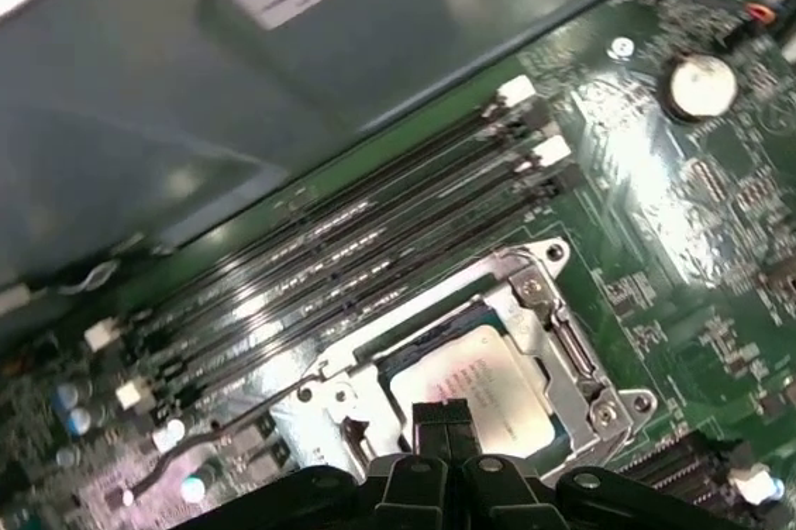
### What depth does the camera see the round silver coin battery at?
About 174 millimetres.

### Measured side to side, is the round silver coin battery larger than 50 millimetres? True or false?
False.

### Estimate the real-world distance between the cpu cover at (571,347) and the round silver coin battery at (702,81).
About 93 millimetres.

